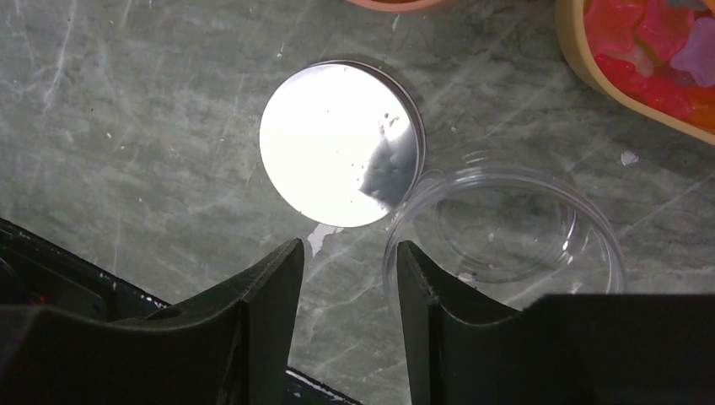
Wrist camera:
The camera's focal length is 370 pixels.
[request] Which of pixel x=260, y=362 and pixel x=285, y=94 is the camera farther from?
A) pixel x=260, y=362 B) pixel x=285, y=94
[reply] B) pixel x=285, y=94
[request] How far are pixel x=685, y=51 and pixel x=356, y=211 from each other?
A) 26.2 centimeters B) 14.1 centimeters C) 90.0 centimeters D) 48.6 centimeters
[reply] B) 14.1 centimeters
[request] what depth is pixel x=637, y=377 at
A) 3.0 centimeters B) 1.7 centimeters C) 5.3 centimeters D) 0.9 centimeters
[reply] A) 3.0 centimeters
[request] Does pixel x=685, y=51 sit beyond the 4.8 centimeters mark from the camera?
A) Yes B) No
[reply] A) Yes
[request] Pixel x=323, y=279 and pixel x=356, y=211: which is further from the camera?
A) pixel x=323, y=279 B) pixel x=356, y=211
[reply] A) pixel x=323, y=279
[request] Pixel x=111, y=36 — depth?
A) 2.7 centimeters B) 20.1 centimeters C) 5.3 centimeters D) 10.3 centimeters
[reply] B) 20.1 centimeters
